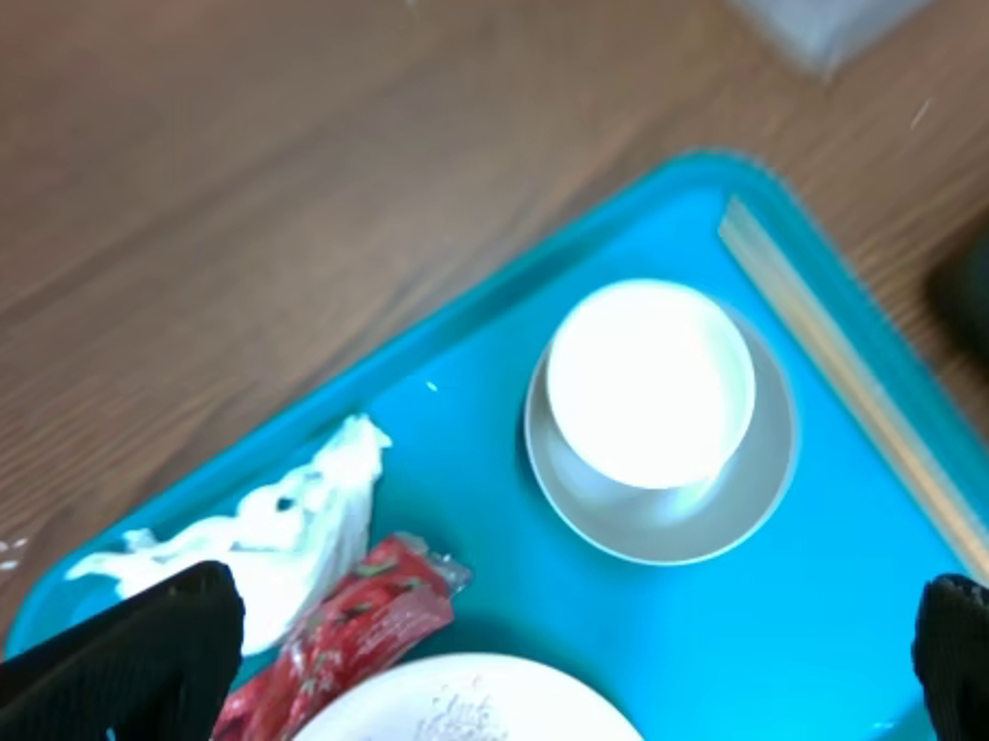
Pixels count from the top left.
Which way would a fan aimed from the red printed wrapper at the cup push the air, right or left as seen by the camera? right
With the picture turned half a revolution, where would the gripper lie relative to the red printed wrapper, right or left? left
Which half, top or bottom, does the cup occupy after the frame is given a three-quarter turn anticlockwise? bottom
